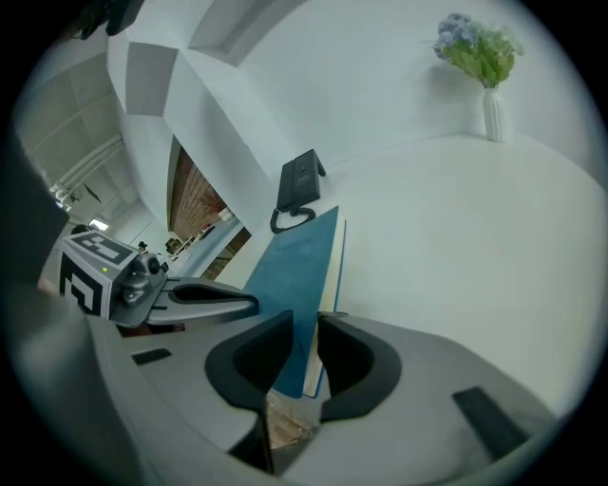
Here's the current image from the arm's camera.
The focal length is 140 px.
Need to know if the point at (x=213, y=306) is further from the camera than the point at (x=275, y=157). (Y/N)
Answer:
N
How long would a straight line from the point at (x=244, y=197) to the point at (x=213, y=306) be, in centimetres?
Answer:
56.0 centimeters
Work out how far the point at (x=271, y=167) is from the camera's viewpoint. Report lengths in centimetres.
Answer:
45.0 centimeters
